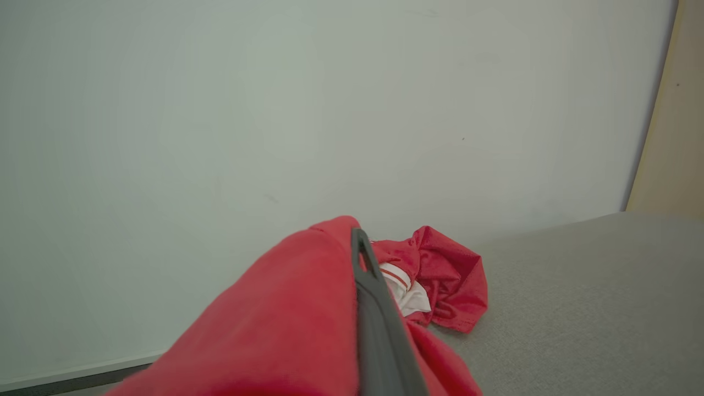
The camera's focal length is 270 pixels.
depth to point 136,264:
0.59 m
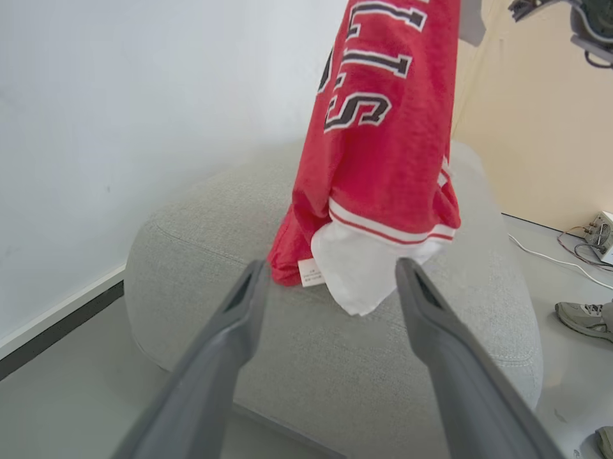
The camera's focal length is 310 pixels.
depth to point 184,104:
0.70 m
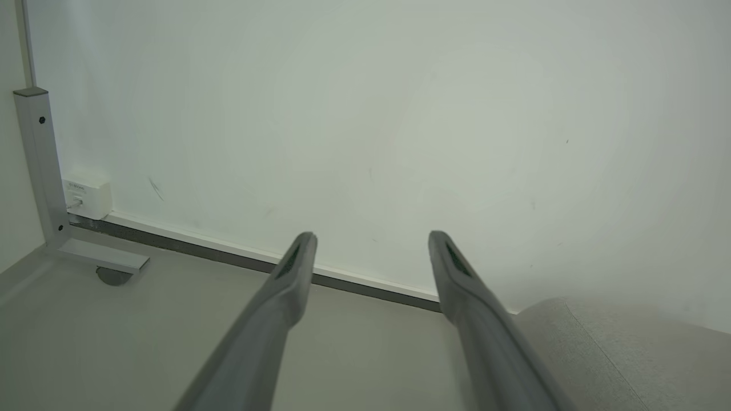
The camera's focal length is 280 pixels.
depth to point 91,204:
0.60 m
